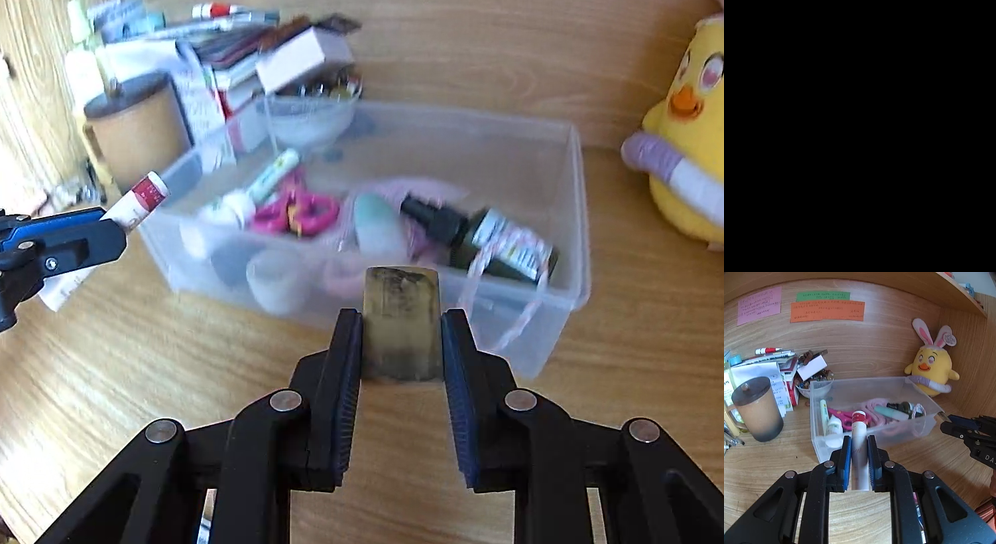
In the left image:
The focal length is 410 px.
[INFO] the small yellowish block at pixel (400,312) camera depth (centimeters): 11.6
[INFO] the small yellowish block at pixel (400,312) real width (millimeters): 22
